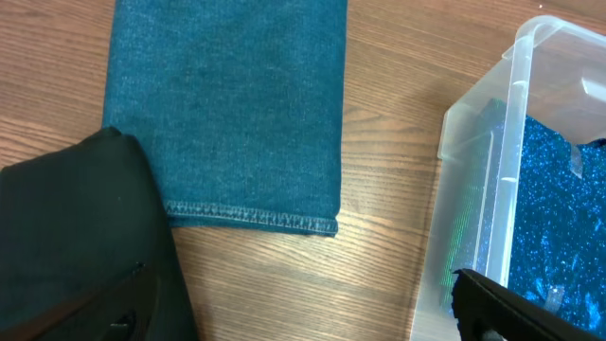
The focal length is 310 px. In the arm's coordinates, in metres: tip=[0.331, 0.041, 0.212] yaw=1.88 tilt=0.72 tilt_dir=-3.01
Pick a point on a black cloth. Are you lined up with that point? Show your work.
Black cloth: at (85, 225)
Going straight down, the gripper lands at: (268, 259)
Gap right in the picture ≈ -0.140 m
Gap up in the picture ≈ 0.025 m
Picture right, in the arm's axes = (cos(yaw), sin(yaw)) = (cos(1.88), sin(1.88)) = (-0.304, 0.953)
Picture up, in the arm's axes = (-sin(yaw), cos(yaw)) = (-0.953, -0.304)
Move = gap right × picture right + gap up × picture up = -0.140 × (-0.304, 0.953) + 0.025 × (-0.953, -0.304) = (0.019, -0.141) m
New position = tip + move = (0.331, 0.041) + (0.019, -0.141) = (0.350, -0.100) m
Distance to move = √(0.019² + (-0.141)²) = 0.142 m
Lined up (within 0.02 m)? 0.142 ≥ 0.02, so no
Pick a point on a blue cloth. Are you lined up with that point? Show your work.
Blue cloth: at (223, 93)
Going straight down, the gripper lands at: (268, 259)
Gap right in the picture ≈ -0.049 m
Gap up in the picture ≈ 0.149 m
Picture right, in the arm's axes = (cos(yaw), sin(yaw)) = (cos(1.88), sin(1.88)) = (-0.304, 0.953)
Picture up, in the arm's axes = (-sin(yaw), cos(yaw)) = (-0.953, -0.304)
Move = gap right × picture right + gap up × picture up = -0.049 × (-0.304, 0.953) + 0.149 × (-0.953, -0.304) = (-0.127, -0.092) m
New position = tip + move = (0.331, 0.041) + (-0.127, -0.092) = (0.204, -0.051) m
Distance to move = √((-0.127)² + (-0.092)²) = 0.157 m
Lined up (within 0.02 m)? 0.157 ≥ 0.02, so no
